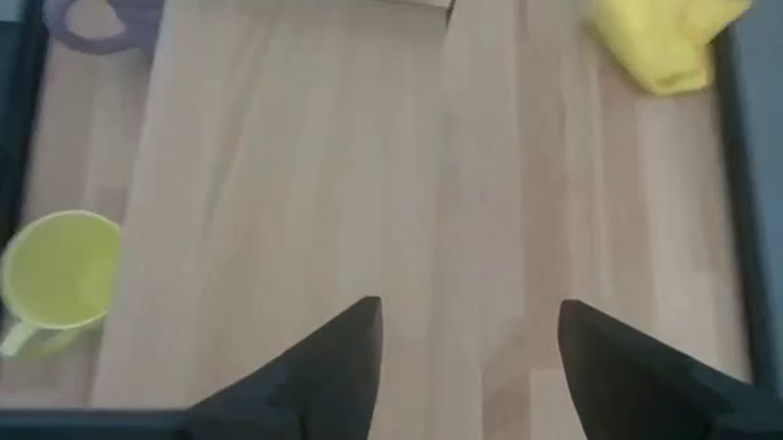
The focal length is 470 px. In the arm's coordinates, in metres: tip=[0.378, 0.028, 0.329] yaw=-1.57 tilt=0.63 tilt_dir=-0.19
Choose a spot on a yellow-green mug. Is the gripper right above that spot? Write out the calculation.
Yellow-green mug: at (61, 254)
Going straight down, the gripper lands at: (397, 361)
Gap right in the picture ≈ -0.249 m
Gap up in the picture ≈ 0.078 m
Picture right, in the arm's axes = (cos(yaw), sin(yaw)) = (cos(-1.57), sin(-1.57)) = (0.001, -1.000)
Picture up, in the arm's axes = (-sin(yaw), cos(yaw)) = (1.000, 0.001)
Move = gap right × picture right + gap up × picture up = -0.249 × (0.001, -1.000) + 0.078 × (1.000, 0.001) = (0.078, 0.249) m
Goal = tip + move = (0.378, 0.028) + (0.078, 0.249) = (0.456, 0.277) m
Distance to move = √(0.078² + 0.249²) = 0.261 m
Lined up (within 0.02 m)? 0.261 ≥ 0.02, so no
